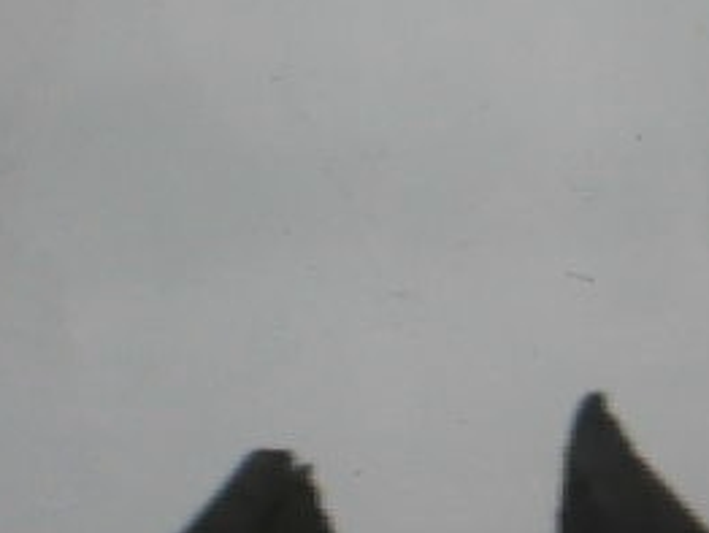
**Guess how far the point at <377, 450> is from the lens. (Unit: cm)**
37.0 centimetres

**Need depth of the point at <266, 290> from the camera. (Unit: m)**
0.354 metres

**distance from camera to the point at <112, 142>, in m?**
0.342 metres

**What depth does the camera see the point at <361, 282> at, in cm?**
35.1 centimetres

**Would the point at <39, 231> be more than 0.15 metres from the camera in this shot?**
yes

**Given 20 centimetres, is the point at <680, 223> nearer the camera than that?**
no

